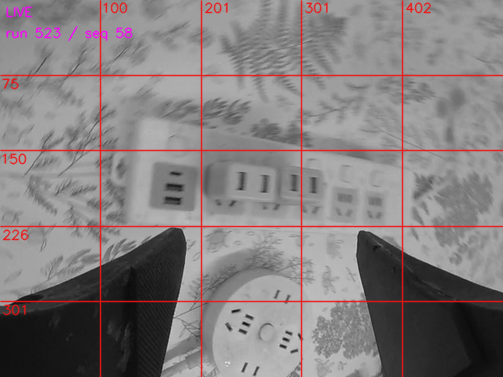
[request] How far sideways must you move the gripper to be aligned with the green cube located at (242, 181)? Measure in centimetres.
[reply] 1.9 centimetres to the left
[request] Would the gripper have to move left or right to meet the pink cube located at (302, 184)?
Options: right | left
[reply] right
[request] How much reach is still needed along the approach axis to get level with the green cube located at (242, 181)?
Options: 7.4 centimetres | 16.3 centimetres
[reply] 7.4 centimetres
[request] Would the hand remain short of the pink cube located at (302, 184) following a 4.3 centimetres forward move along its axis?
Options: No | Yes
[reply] Yes
